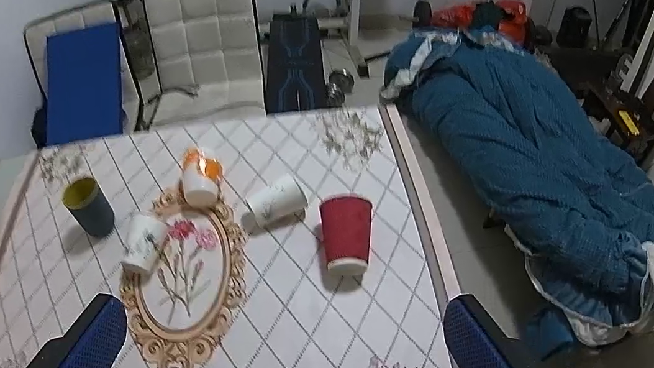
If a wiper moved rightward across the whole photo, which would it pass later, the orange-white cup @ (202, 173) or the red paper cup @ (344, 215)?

the red paper cup

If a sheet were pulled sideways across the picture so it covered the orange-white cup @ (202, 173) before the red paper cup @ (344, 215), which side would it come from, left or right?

left

